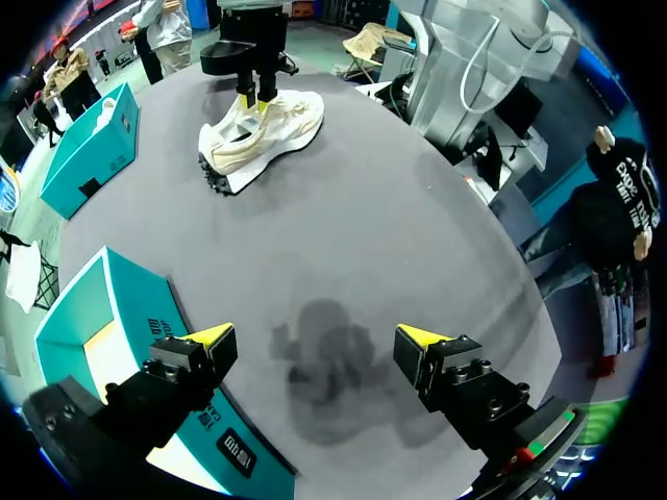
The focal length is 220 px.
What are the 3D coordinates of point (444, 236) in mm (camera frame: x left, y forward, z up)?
(-209, 349, 22)

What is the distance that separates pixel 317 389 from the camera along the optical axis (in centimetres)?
25.0

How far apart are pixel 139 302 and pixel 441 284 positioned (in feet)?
1.370

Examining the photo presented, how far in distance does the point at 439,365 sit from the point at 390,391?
9.84 inches

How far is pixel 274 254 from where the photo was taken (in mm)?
312

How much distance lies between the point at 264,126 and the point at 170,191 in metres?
0.223

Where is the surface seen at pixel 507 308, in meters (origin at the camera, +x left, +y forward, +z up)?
(-0.353, 0.310, -0.116)

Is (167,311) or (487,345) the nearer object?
(167,311)

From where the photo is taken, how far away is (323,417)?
0.235 meters

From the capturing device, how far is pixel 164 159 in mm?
365

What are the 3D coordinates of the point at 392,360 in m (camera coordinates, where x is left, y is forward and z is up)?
(-0.093, 0.271, -0.156)

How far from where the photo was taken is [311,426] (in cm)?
22.8

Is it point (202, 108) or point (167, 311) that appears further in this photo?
point (202, 108)

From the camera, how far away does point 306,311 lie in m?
0.288

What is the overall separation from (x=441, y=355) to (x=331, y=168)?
366 mm

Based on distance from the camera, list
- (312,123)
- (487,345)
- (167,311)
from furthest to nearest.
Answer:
(312,123), (487,345), (167,311)

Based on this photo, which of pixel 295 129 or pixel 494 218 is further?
pixel 494 218

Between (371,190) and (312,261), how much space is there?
16.6cm

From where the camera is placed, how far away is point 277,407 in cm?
23.4

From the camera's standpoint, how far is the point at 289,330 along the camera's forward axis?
0.276 m

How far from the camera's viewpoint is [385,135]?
1.414 feet

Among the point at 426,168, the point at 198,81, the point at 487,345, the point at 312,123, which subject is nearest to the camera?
the point at 487,345

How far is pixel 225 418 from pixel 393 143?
22.15 inches
